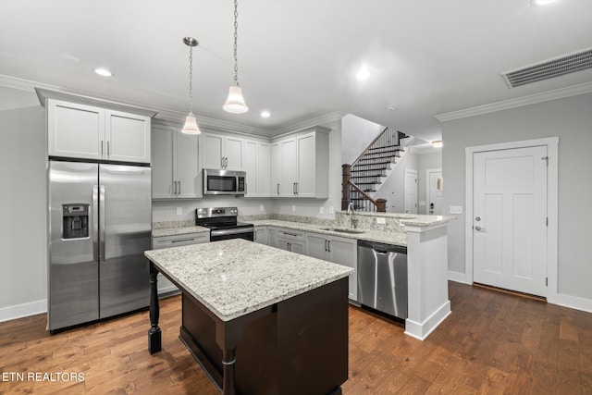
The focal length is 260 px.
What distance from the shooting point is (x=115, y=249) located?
2.93m

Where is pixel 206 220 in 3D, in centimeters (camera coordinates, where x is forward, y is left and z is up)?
(436, 152, -39)

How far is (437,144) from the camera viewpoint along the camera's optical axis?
6691 millimetres

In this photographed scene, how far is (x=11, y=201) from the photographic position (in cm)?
294

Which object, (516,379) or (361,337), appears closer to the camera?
(516,379)

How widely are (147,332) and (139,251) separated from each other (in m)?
0.93

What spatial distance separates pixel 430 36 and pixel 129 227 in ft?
11.8

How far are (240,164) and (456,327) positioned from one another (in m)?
3.79

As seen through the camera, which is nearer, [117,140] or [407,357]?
[407,357]

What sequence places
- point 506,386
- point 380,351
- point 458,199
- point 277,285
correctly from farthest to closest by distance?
point 458,199 > point 380,351 > point 506,386 > point 277,285

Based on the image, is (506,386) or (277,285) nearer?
(277,285)

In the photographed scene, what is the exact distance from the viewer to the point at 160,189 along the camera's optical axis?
373 cm

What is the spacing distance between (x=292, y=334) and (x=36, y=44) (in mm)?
3129

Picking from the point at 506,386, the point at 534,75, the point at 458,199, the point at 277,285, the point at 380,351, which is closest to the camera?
the point at 277,285

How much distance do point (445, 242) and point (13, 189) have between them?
5.02 metres

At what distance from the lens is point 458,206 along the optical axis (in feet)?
13.4

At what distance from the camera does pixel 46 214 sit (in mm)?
2900

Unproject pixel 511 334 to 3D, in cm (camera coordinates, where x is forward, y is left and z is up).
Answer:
(255, -215, -136)

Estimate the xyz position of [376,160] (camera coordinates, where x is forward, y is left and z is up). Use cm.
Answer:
(738, -230, 106)

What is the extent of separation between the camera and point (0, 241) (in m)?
2.88

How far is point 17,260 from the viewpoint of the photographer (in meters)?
2.97

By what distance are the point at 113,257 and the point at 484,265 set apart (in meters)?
4.99

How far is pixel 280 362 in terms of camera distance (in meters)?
1.37
